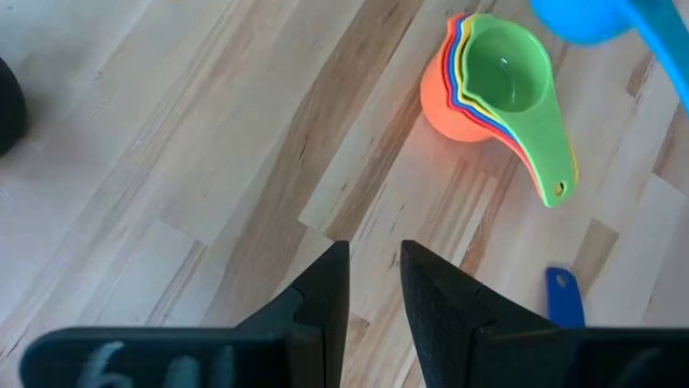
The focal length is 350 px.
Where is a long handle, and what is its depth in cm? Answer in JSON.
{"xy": [665, 43], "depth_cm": 13.5}
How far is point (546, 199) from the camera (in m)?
0.245
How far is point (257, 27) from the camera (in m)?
0.275
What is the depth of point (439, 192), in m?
0.288
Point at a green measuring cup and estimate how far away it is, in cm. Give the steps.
Pixel: (508, 84)
Edges: (471, 26), (577, 172)
Size in the image = sqrt((577 - 471)^2 + (172 - 26)^2) = 180 px
Real size: about 12.7 cm
Depth = focal length * real size / size in the image = 350 * 12.7 / 180 = 24.7 cm
